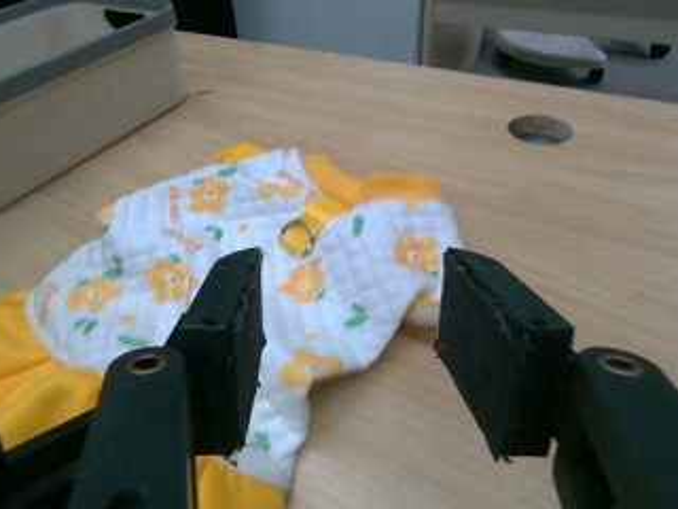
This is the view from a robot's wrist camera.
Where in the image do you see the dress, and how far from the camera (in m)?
176,255, 0.256 meters
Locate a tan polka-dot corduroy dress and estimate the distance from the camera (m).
I can't answer that: there isn't a tan polka-dot corduroy dress in the photo.
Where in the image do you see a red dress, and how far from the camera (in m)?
I can't see the red dress here.
